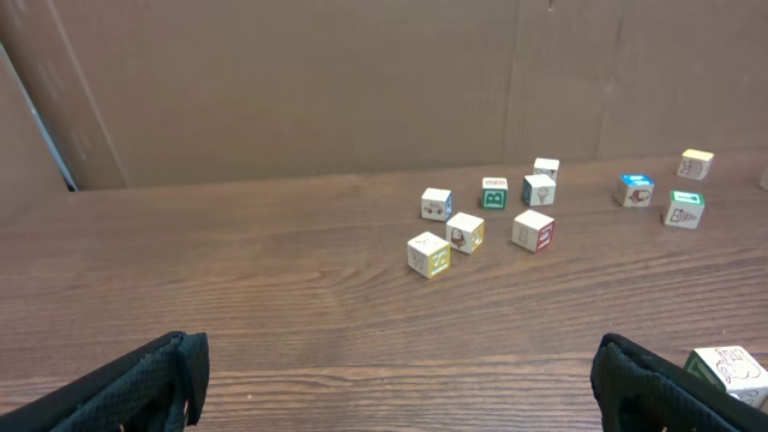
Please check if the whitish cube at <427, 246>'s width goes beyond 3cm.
Yes.
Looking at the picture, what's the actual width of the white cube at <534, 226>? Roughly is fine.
About 4cm.
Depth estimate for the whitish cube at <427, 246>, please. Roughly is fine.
The camera is 38cm from the whitish cube at <427, 246>.
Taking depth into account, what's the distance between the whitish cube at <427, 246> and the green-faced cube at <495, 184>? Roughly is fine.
roughly 16cm
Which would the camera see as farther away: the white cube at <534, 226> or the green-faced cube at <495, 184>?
Farther: the green-faced cube
